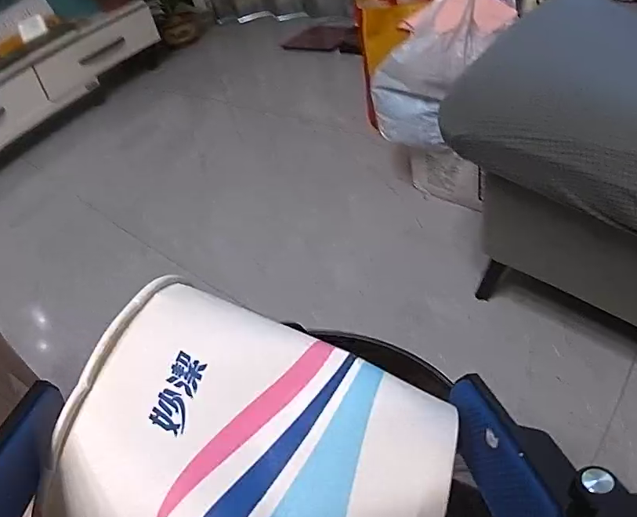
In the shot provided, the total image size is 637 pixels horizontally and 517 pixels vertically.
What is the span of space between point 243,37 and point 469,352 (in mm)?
1957

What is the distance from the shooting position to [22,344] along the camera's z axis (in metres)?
0.93

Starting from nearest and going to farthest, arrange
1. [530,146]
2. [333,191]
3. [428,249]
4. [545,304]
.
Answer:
[530,146]
[545,304]
[428,249]
[333,191]

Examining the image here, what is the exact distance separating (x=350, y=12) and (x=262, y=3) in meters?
0.58

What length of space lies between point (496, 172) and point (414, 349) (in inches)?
12.90

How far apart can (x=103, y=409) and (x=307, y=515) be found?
4.8cm

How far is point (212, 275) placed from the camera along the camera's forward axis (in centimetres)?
98.5

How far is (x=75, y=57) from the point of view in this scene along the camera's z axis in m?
1.71

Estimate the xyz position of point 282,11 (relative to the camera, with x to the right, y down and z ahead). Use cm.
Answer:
(-16.1, -128.6, 228.0)

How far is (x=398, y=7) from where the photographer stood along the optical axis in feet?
3.36

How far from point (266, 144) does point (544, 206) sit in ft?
2.96

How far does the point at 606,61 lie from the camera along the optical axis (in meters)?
0.53

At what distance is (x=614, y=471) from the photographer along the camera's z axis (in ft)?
1.78

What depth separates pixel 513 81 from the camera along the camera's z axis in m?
0.55

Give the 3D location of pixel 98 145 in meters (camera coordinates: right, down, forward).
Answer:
(-0.794, -0.414, 1.592)

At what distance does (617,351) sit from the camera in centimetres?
67.5

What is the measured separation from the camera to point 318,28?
6.573 ft

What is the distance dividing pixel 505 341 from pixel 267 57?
1583 mm

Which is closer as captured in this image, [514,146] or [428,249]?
[514,146]

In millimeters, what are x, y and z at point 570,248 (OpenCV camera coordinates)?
(351, -12, 605)

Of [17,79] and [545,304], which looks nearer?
[545,304]

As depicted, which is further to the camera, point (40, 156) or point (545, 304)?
point (40, 156)

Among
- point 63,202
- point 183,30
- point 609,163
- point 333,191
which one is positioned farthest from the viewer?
point 183,30
